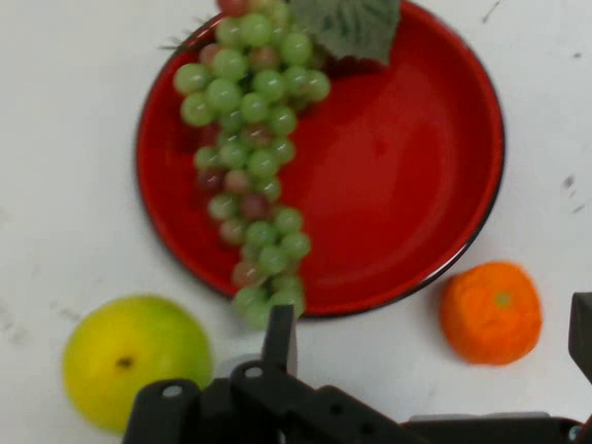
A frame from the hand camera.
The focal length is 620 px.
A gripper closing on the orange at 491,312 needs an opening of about 0.057 m.
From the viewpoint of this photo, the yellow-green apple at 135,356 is 0.340 m away.
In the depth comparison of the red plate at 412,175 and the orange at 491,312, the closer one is the orange.
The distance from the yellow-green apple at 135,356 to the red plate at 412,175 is 0.209 m.
